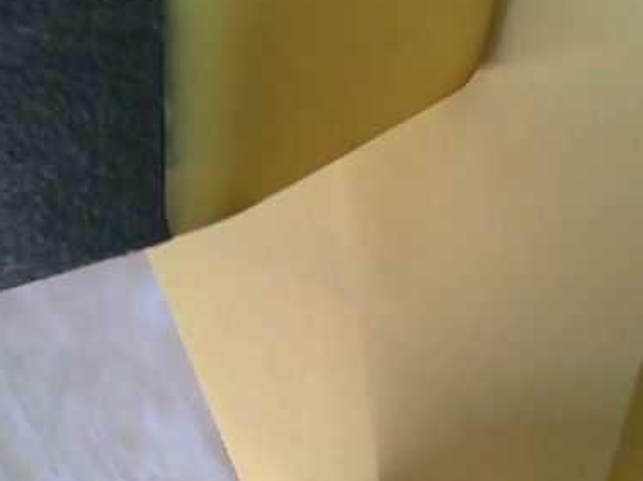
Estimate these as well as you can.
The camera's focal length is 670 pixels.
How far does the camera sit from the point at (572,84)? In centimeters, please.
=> 6.8
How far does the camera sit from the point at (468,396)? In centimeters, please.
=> 8.2
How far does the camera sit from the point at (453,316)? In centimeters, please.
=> 8.2
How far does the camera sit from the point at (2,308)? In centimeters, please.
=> 17.4
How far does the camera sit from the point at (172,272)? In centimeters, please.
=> 12.1
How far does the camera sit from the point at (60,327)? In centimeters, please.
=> 15.4
